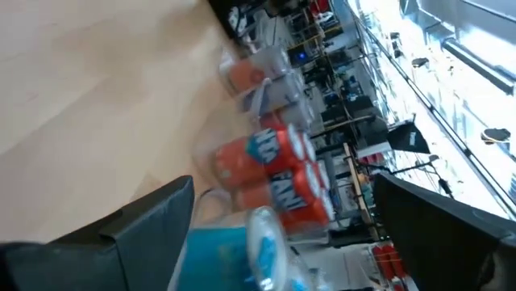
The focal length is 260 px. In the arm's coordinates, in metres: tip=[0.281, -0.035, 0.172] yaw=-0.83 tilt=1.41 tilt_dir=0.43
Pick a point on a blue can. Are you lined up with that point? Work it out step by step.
Blue can: at (235, 261)
Going straight down, the gripper lands at: (25, 270)
Offset right in the picture ≈ 0.039 m
Offset up in the picture ≈ -0.005 m, after correcting for the viewing angle (in raw pixels, the point is above the landing spot)
Picture right, in the arm's axes = (cos(yaw), sin(yaw)) = (cos(-0.83), sin(-0.83)) = (0.675, -0.738)
Picture up, in the arm's axes = (-sin(yaw), cos(yaw)) = (0.738, 0.675)
Move = offset right × picture right + offset up × picture up = 0.039 × (0.675, -0.738) + (-0.005) × (0.738, 0.675) = (0.023, -0.032) m
Target = tip + move = (0.281, -0.035) + (0.023, -0.032) = (0.304, -0.067) m
Distance to move = √(0.023² + (-0.032)²) = 0.039 m
Lined up (within 0.02 m)? 0.039 ≥ 0.02, so no
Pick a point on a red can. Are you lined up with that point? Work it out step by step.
Red can: at (260, 154)
Going straight down, the gripper lands at: (25, 270)
Offset right in the picture ≈ 0.147 m
Offset up in the picture ≈ 0.202 m
Picture right, in the arm's axes = (cos(yaw), sin(yaw)) = (cos(-0.83), sin(-0.83)) = (0.675, -0.738)
Picture up, in the arm's axes = (-sin(yaw), cos(yaw)) = (0.738, 0.675)
Move = offset right × picture right + offset up × picture up = 0.147 × (0.675, -0.738) + 0.202 × (0.738, 0.675) = (0.248, 0.028) m
Target = tip + move = (0.281, -0.035) + (0.248, 0.028) = (0.529, -0.007) m
Distance to move = √(0.248² + 0.028²) = 0.250 m
Lined up (within 0.02 m)? 0.250 ≥ 0.02, so no
